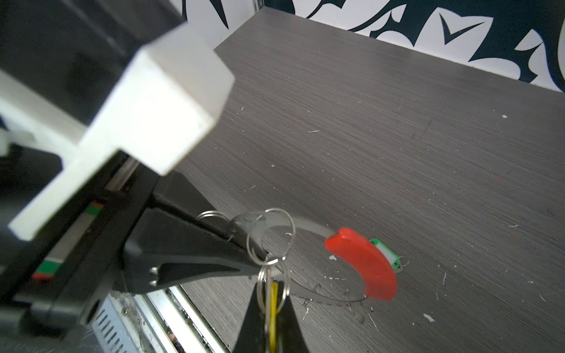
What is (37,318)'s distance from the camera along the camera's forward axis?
0.221 ft

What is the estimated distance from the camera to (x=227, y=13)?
2.207ft

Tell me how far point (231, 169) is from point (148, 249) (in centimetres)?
33.3

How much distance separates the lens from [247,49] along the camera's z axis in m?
0.60

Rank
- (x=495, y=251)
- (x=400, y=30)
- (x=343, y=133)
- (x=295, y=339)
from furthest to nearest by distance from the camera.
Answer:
1. (x=400, y=30)
2. (x=343, y=133)
3. (x=495, y=251)
4. (x=295, y=339)

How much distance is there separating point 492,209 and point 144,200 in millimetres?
468

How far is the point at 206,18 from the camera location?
0.63m

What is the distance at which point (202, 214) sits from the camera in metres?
0.11

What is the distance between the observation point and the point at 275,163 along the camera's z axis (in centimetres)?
40.7

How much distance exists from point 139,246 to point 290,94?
472mm

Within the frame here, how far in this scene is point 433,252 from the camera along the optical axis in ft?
0.98

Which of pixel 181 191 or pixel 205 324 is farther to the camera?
pixel 205 324

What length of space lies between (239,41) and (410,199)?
2.036 ft

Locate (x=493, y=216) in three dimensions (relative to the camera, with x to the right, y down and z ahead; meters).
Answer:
(0.349, 0.056, 0.307)

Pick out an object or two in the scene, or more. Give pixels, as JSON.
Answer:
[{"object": "keyring", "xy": [386, 254]}]

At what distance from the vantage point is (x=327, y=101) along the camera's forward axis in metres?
0.46

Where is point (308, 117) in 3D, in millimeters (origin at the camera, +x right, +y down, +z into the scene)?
(88, -130, 449)

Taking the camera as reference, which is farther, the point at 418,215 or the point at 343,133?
the point at 343,133
